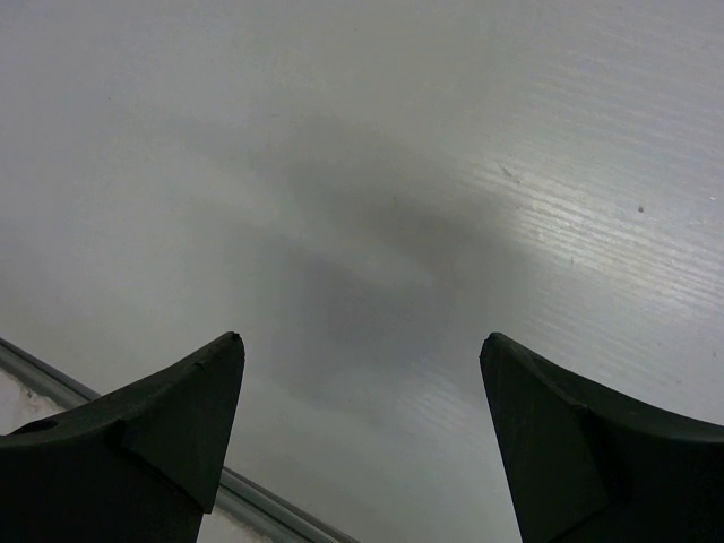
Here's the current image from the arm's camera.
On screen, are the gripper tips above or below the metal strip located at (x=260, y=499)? In the picture, the gripper tips are above the metal strip located at (x=260, y=499).
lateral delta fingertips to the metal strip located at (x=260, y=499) Just about 6.7 cm to the left.
